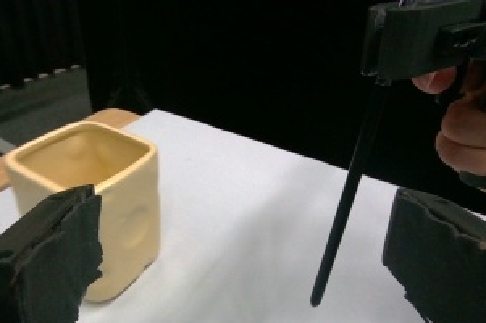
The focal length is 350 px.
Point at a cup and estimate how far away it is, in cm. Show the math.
Pixel: (87, 154)
Opposite edges: (52, 130), (149, 262)
Apparent size = √((149 - 52)² + (262 - 130)²) = 164 px
Actual size ≈ 12.7 cm
Depth = focal length · actual size / apparent size = 350 · 12.7 / 164 = 27.1 cm
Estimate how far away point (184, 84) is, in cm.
116.5
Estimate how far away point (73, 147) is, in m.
0.28
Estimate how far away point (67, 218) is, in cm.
7.9
